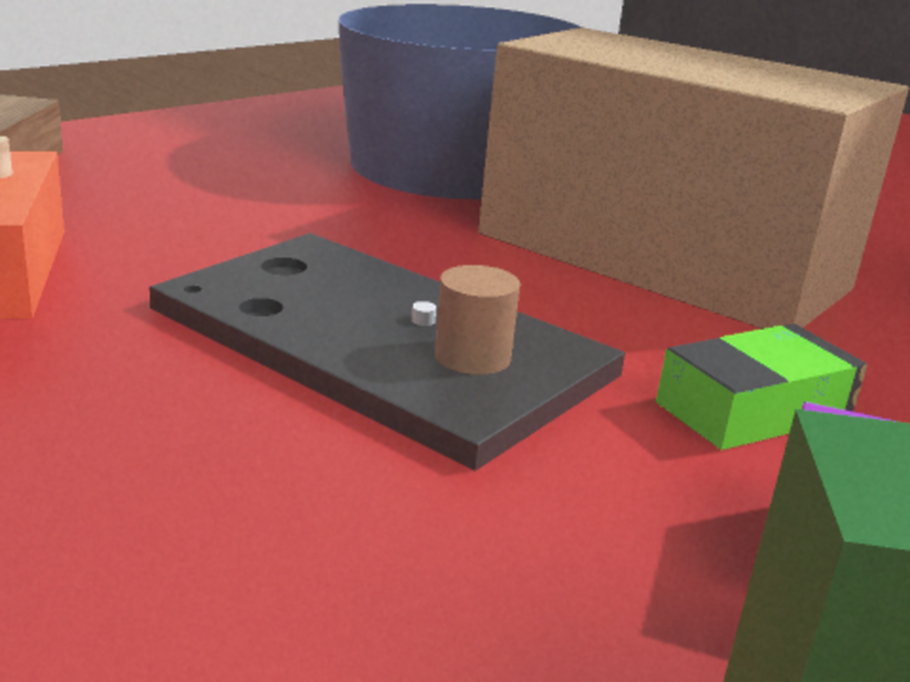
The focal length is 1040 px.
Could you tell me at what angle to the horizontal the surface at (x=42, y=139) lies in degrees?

90

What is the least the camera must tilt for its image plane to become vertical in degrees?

26

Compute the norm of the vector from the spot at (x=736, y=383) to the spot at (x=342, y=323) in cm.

15

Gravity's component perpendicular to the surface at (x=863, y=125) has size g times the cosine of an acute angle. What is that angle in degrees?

90

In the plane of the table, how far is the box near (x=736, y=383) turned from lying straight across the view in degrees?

29

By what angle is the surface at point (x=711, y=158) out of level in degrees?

90

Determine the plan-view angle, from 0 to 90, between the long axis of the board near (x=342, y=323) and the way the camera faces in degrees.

55

